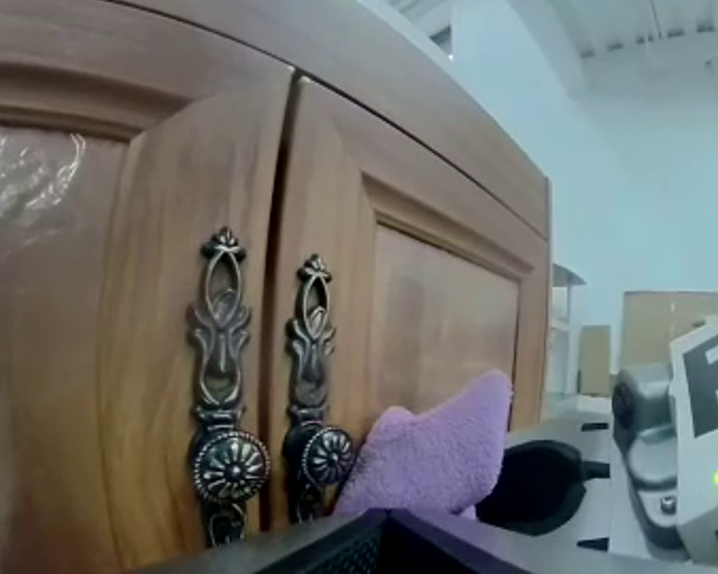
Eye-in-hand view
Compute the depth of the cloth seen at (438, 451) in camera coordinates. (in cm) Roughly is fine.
Around 11 centimetres.

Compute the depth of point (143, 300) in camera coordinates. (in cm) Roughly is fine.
Around 9 centimetres.

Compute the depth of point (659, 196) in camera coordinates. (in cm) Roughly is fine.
Around 163 centimetres.

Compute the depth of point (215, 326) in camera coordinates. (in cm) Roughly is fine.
Around 10 centimetres.

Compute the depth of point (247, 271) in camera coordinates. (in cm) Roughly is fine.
Around 11 centimetres.

